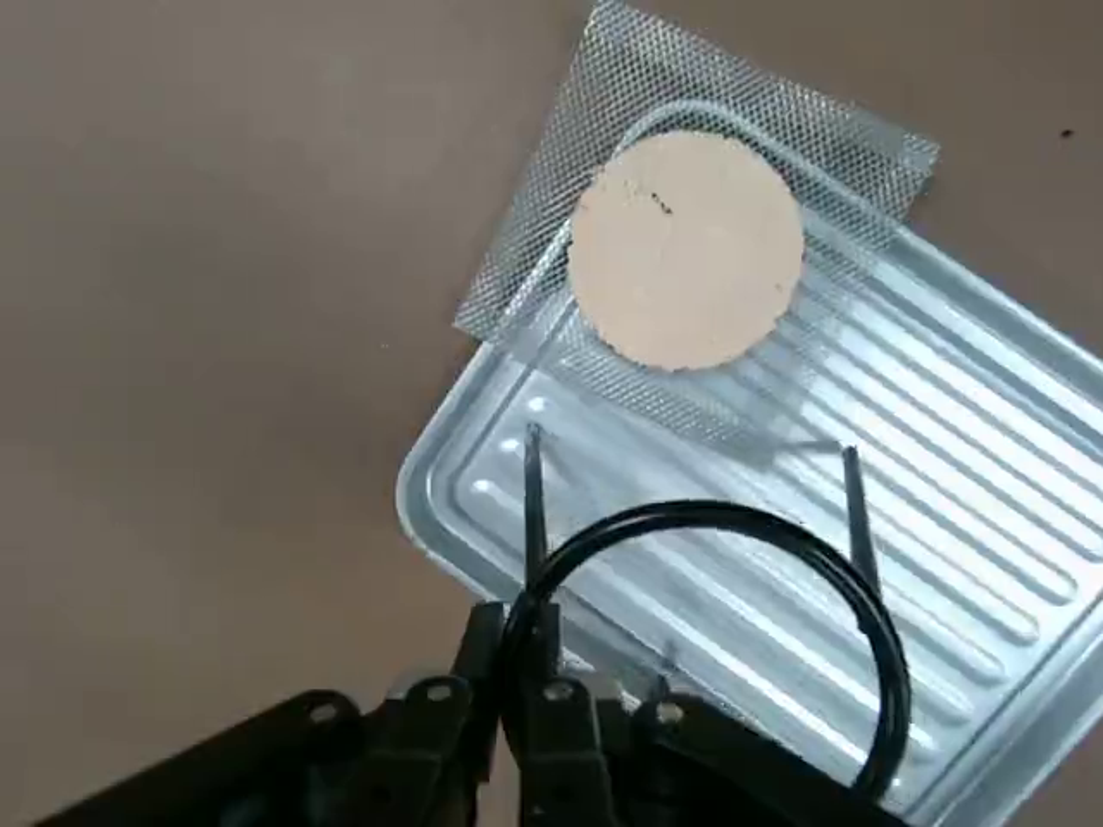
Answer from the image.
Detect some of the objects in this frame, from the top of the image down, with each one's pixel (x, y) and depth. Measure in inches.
1. metal wire mesh: [853, 176], 9.4 in
2. beige round disc: [686, 248], 9.4 in
3. metal baking tray: [976, 424], 9.5 in

